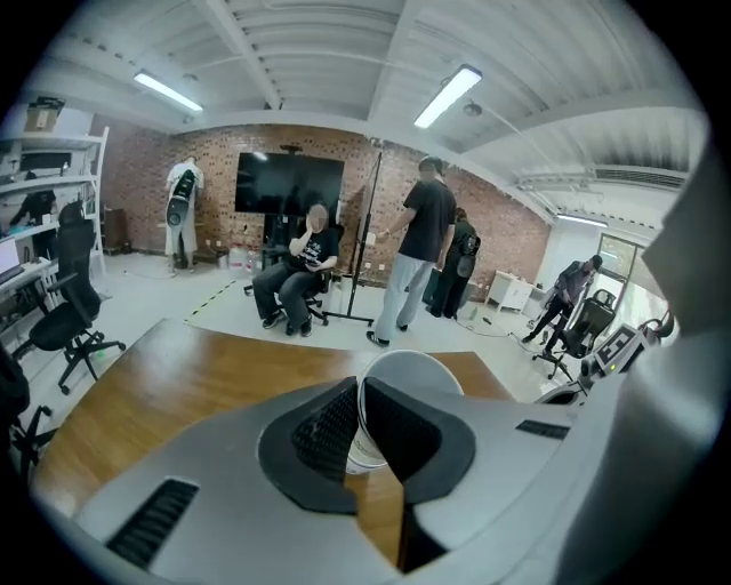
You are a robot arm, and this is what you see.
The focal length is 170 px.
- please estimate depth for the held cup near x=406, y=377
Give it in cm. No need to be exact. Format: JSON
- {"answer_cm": 12}
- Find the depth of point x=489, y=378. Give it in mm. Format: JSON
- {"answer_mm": 408}
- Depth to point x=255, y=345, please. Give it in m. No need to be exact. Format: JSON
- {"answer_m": 0.38}
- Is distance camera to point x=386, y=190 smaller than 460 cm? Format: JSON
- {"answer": true}
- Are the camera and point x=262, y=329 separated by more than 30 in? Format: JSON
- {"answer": true}
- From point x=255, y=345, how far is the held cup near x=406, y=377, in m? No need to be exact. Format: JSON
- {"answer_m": 0.39}
